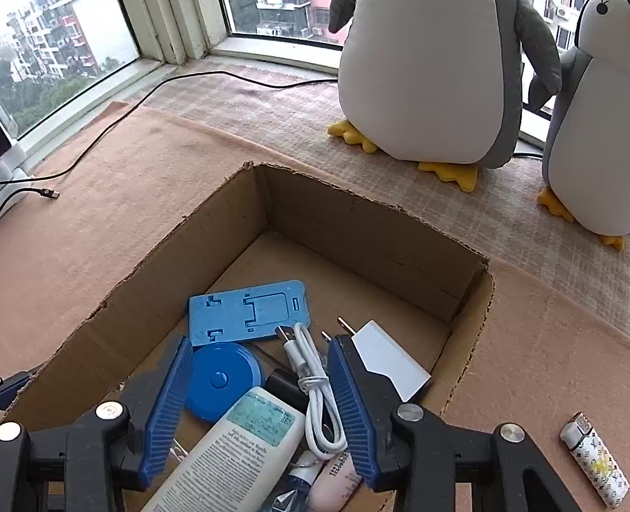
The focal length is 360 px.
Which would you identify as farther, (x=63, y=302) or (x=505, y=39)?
(x=63, y=302)

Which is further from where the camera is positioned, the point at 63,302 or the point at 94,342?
the point at 63,302

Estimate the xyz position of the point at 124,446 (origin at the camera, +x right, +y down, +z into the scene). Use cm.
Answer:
(-4.0, 4.3, 6.2)

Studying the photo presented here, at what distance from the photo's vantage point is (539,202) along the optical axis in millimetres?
277

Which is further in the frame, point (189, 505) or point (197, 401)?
point (197, 401)

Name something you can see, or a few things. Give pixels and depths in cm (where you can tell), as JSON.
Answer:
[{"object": "checked cloth", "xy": [286, 106], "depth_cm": 38.6}, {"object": "small penguin", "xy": [620, 111]}, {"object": "large penguin", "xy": [430, 25], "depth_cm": 21.2}]

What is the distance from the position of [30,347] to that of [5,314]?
0.201 feet

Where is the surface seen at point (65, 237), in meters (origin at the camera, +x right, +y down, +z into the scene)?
(-0.241, -0.018, 0.284)

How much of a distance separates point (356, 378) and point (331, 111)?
340mm

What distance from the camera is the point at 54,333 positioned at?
223 mm

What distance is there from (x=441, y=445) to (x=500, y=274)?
0.204 metres

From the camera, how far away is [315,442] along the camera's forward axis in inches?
6.09

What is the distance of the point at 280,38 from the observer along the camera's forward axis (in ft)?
1.509

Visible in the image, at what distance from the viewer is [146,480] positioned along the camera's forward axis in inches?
2.26

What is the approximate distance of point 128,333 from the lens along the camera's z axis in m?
0.189

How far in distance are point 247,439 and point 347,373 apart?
90 millimetres

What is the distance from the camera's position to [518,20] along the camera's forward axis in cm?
19.2

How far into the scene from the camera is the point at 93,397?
18.0 cm
